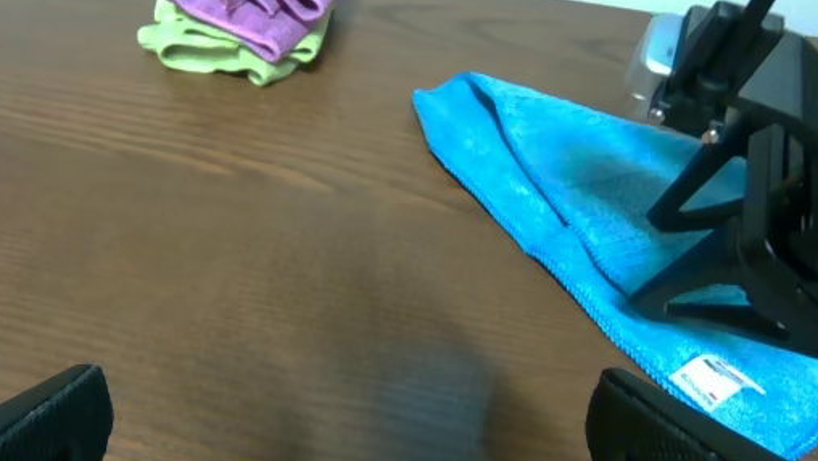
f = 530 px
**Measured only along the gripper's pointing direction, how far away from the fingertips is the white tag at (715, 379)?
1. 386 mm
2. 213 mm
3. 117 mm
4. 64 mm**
3

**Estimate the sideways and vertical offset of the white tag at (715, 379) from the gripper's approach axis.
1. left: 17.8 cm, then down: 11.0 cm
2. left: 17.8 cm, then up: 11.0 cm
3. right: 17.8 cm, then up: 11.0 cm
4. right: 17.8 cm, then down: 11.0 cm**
4

